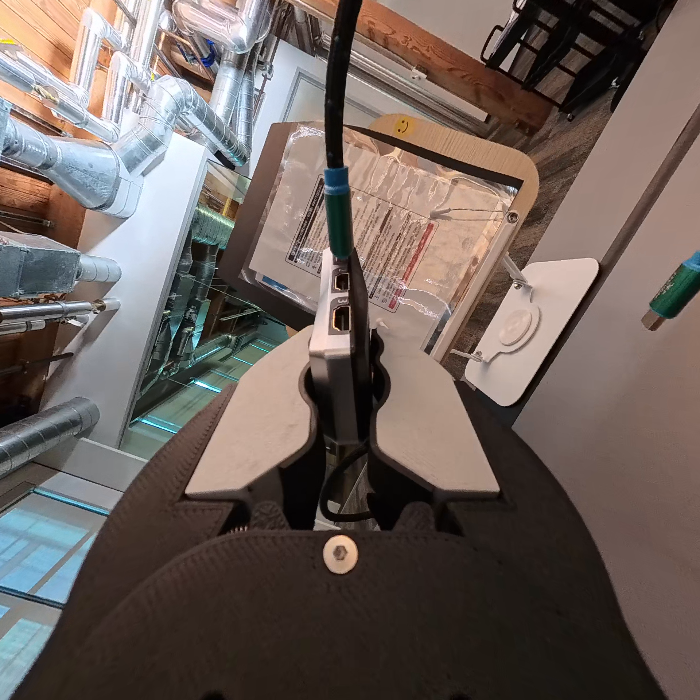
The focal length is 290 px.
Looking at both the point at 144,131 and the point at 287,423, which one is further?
the point at 144,131

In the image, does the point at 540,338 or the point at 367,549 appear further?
the point at 540,338

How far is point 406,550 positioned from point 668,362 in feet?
1.11

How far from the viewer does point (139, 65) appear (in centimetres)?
200.3

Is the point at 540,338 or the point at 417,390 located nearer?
the point at 417,390

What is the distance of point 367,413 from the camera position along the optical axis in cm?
10.0

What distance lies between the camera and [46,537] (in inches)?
93.53

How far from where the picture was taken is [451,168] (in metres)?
0.36

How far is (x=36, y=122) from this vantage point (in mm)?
2093

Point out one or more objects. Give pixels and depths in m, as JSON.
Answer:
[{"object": "laminated sheet", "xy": [397, 227], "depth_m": 0.385}, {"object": "green-shelled HDMI plug", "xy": [337, 223], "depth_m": 0.114}, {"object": "white plate", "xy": [530, 333], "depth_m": 0.424}, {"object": "silver switch", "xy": [335, 341], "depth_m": 0.091}]

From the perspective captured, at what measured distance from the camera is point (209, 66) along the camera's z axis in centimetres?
284.3

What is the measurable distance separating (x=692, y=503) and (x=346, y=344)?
29.1 cm

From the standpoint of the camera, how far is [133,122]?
226.6 cm

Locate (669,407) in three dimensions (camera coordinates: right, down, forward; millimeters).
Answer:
(263, 47, 242)

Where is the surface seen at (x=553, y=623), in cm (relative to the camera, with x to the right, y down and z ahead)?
(3.0, 4.0, 4.3)

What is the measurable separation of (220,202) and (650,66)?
13.947 feet

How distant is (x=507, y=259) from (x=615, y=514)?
0.30 metres

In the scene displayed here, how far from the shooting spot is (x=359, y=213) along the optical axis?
39.7 cm
